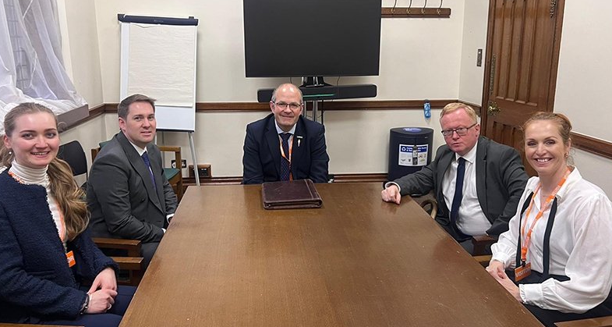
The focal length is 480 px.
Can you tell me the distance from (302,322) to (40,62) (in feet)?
9.14

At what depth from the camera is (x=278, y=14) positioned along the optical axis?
13.0 feet

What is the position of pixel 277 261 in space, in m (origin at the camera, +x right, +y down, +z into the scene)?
(-0.09, 0.31, 1.55)

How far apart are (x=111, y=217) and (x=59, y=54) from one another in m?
1.85

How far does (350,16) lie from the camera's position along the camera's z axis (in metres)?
4.07

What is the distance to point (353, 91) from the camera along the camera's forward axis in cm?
418

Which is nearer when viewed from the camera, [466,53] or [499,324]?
[499,324]

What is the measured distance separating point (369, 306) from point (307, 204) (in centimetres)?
84

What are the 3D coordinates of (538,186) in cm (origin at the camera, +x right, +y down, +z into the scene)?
(85, 8, 178)

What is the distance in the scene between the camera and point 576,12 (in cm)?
286

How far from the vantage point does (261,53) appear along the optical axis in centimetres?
402

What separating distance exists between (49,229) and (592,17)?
289 centimetres

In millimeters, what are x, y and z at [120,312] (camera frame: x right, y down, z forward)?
(-669, 537, 1745)

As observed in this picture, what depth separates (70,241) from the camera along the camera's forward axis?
5.85 ft

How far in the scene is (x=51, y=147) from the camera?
1620mm

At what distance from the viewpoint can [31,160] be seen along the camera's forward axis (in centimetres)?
158

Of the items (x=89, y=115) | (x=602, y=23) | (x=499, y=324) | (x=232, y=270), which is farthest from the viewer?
(x=89, y=115)

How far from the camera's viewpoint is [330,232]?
1786 mm

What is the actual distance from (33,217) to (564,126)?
1803 millimetres

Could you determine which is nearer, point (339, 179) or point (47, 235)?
point (47, 235)

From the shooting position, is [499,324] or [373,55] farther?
[373,55]

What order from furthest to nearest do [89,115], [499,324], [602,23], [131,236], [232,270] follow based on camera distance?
1. [89,115]
2. [602,23]
3. [131,236]
4. [232,270]
5. [499,324]

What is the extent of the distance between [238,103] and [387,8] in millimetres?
1606
